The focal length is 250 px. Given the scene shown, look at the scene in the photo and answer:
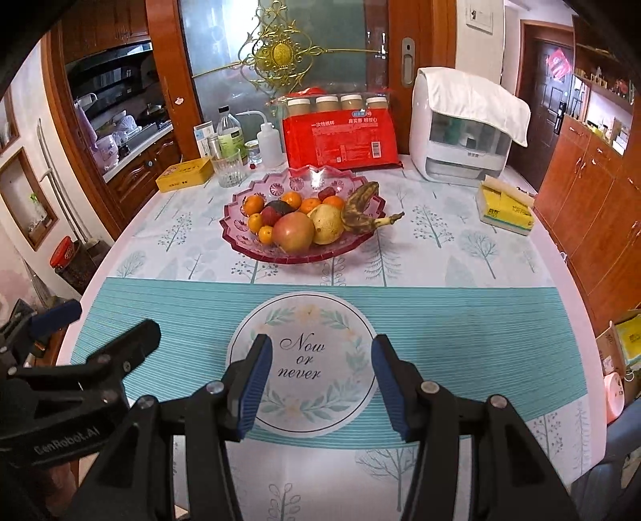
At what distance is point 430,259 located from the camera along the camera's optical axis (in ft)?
1.29

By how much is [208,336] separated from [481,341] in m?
0.40

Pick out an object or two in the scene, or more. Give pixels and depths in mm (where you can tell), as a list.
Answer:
- yellow pear [327, 223]: 367 mm
- spotted banana [361, 209]
- pink glass fruit bowl [240, 241]
- red apple [293, 231]: 347 mm

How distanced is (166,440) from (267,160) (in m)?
0.69

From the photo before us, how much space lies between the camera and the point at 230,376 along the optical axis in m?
0.09

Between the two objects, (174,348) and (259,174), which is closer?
(174,348)

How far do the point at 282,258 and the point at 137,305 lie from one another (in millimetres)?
310

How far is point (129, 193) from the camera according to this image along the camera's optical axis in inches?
44.64

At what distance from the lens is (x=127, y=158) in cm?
103.7

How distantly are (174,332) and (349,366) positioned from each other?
27.2cm

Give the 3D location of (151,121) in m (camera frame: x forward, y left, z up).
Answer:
(1.330, 1.385, 1.259)

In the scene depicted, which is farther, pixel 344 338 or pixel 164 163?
pixel 164 163

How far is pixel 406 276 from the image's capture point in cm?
37.3

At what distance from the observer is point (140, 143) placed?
115.5 cm

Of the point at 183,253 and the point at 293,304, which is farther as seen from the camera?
the point at 183,253

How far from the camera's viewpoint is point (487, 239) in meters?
0.41

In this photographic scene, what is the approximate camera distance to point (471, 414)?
66mm

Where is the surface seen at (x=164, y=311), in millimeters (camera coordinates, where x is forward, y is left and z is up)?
(354, 269, -61)
